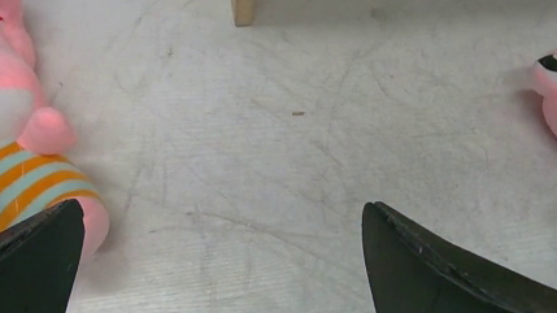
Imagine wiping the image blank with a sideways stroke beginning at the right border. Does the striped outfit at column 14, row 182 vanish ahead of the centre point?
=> no
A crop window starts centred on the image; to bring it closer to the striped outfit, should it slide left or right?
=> left
